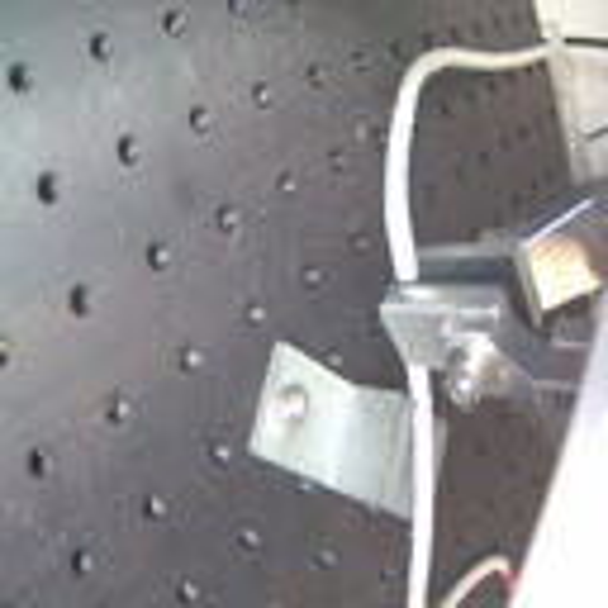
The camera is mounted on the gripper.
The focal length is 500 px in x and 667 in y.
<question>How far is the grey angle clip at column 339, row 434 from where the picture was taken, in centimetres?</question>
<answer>17.5</answer>
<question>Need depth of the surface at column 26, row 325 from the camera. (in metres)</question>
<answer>0.116</answer>
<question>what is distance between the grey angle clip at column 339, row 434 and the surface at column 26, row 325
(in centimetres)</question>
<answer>10.8</answer>
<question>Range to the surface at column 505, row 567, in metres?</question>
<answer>0.242</answer>
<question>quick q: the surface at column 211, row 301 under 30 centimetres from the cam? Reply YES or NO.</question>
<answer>YES</answer>
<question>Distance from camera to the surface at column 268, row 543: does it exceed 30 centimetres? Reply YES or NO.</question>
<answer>NO</answer>
